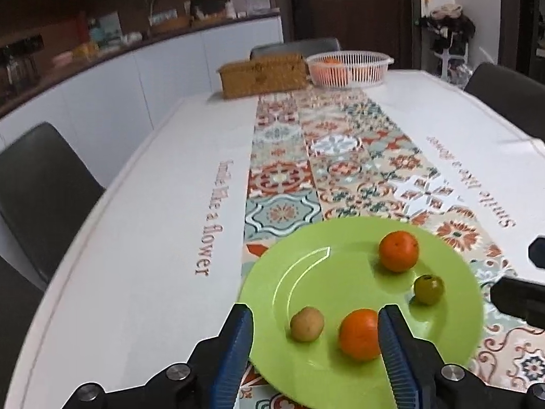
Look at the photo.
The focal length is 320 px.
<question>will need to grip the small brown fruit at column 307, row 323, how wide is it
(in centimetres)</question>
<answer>2.8 cm</answer>
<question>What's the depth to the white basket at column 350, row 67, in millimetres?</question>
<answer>806 mm</answer>
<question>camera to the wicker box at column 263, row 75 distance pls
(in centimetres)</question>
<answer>84.8 cm</answer>
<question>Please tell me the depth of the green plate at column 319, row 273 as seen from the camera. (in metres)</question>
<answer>0.318 m</answer>
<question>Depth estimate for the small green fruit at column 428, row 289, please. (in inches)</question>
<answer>10.5 in</answer>
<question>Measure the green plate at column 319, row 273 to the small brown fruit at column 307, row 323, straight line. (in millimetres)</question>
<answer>76 mm</answer>
